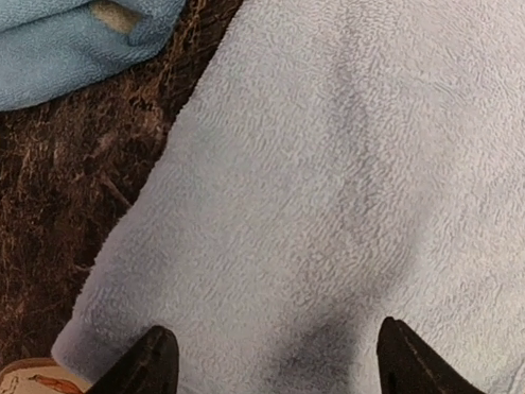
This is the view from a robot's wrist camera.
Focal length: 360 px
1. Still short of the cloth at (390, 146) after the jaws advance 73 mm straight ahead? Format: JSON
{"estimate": false}
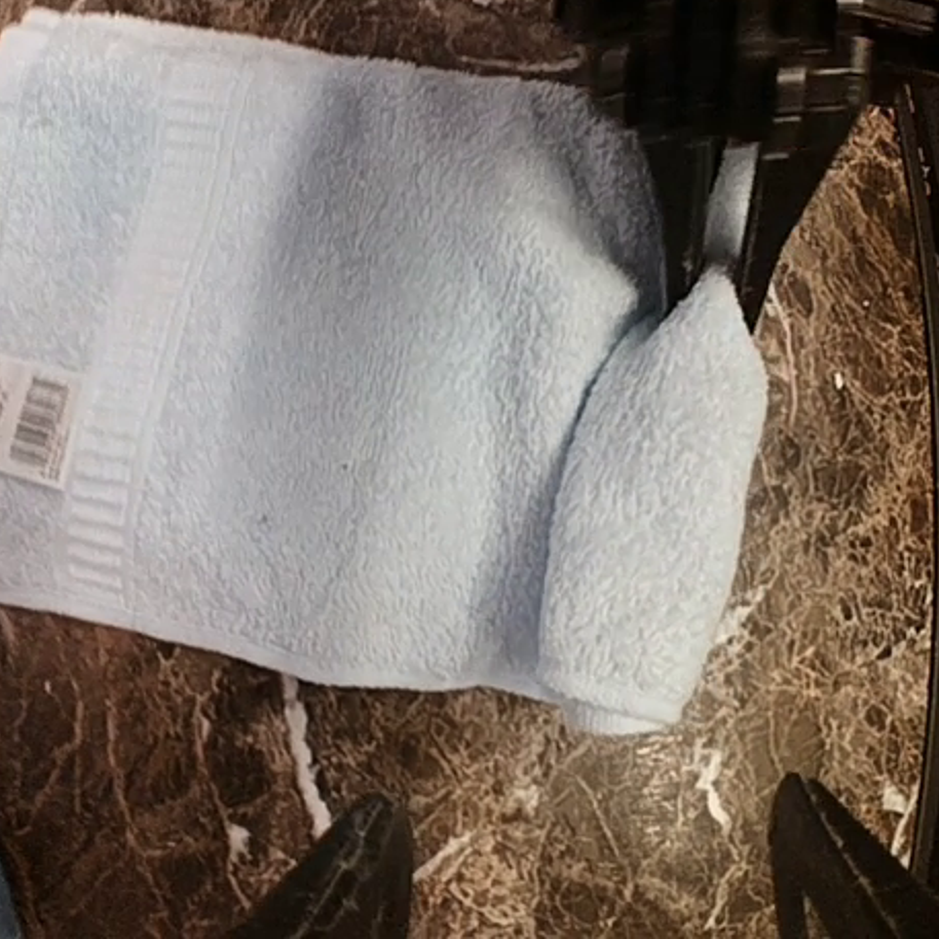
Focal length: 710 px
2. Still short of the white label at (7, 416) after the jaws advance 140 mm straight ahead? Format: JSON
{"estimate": false}
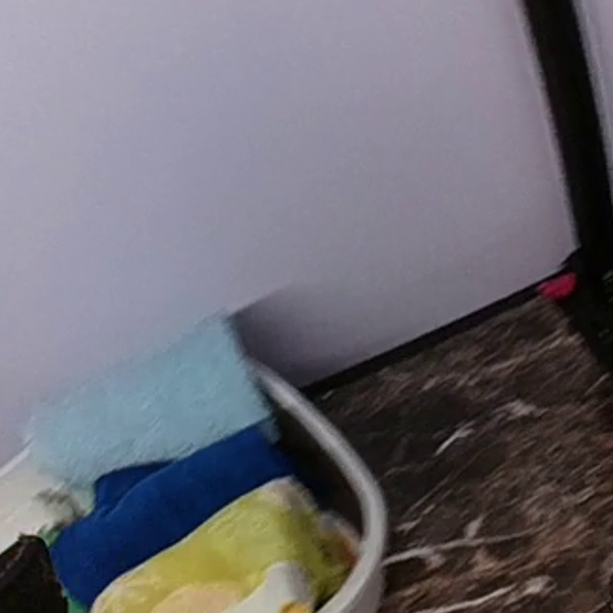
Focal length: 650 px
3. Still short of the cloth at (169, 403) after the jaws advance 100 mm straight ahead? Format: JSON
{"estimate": true}
